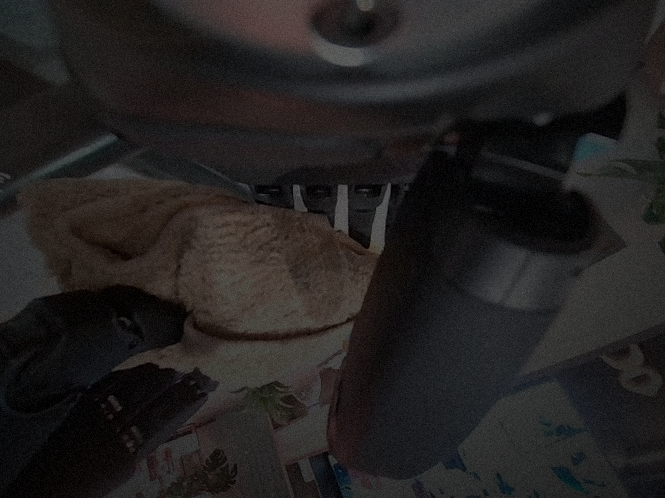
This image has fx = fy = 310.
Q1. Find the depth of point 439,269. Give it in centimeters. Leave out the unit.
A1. 5.3

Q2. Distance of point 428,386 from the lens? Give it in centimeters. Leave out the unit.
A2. 6.4

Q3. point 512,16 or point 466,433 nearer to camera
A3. point 512,16

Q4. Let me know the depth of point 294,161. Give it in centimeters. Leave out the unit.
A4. 6.2

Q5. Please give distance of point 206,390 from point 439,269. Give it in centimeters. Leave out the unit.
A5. 16.0

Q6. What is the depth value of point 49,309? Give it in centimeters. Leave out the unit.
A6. 8.5

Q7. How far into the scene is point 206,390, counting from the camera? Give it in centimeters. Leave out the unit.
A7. 16.7

